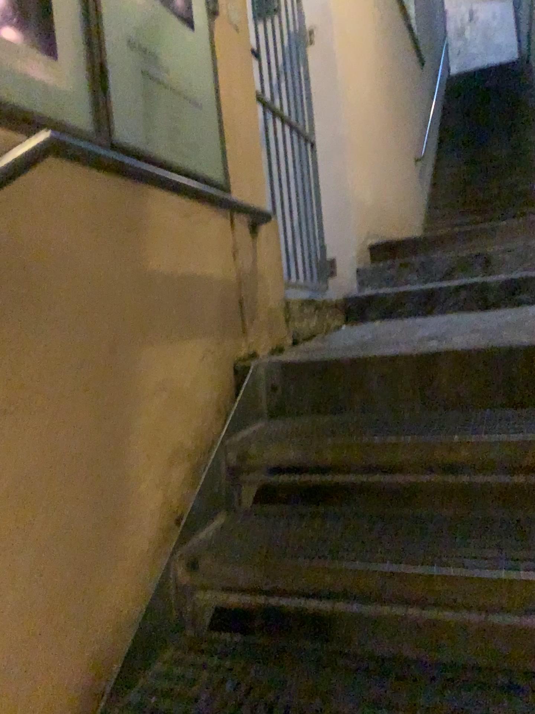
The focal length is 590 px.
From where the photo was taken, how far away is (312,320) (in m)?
2.67

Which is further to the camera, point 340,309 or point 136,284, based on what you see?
point 340,309

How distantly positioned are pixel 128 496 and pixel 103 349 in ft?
1.05

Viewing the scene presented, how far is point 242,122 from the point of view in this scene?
6.70 feet

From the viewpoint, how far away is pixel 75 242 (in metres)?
1.19

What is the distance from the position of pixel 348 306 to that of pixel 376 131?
200 centimetres

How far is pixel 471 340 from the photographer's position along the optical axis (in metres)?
2.18

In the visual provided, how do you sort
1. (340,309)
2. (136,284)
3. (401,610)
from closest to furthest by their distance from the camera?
(401,610) → (136,284) → (340,309)

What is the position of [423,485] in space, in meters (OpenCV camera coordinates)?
(0.36, 0.31, 1.38)

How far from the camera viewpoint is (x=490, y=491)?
1282mm

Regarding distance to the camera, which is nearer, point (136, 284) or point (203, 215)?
point (136, 284)

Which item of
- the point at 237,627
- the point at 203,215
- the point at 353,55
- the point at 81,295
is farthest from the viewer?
the point at 353,55

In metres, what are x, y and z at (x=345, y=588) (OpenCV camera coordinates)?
(0.15, 0.45, 1.11)

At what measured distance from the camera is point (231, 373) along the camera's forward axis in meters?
1.88

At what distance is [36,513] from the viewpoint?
1019 mm

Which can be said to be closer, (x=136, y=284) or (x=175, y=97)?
(x=136, y=284)

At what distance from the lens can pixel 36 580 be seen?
0.99 metres

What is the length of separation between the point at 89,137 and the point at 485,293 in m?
2.25

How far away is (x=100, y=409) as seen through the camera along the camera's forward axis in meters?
1.21

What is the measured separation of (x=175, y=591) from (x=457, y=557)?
572mm

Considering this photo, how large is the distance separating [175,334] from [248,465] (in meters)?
0.38

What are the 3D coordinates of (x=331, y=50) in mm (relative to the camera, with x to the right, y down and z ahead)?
(393, -1799, 3582)

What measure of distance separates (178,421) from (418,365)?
0.73m
